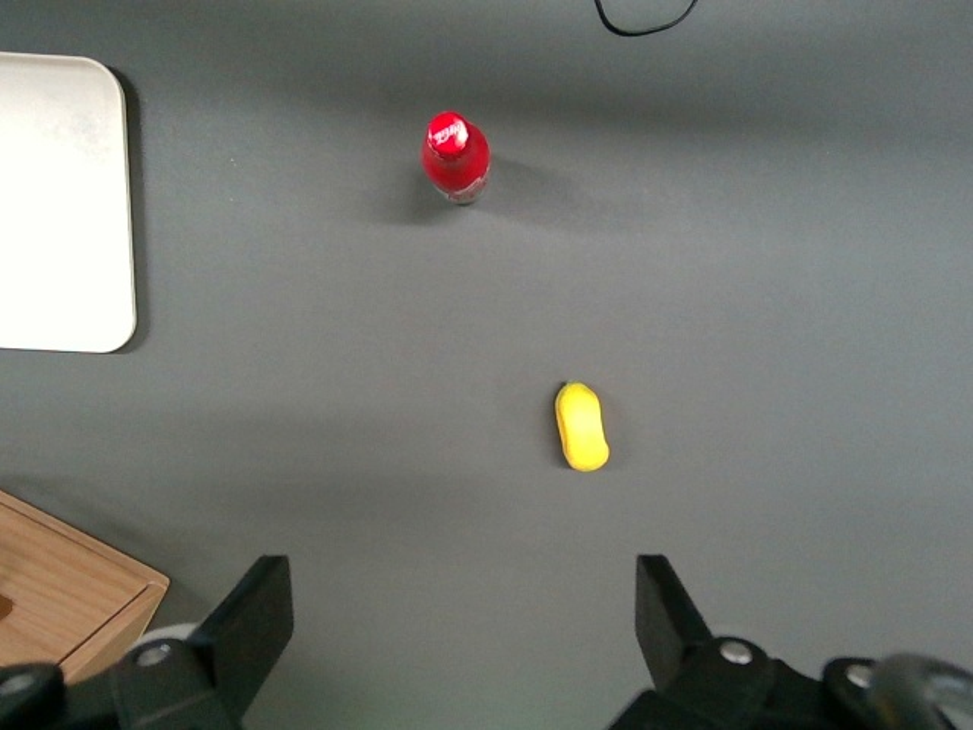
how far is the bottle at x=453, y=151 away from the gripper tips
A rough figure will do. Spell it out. twenty-nine centimetres
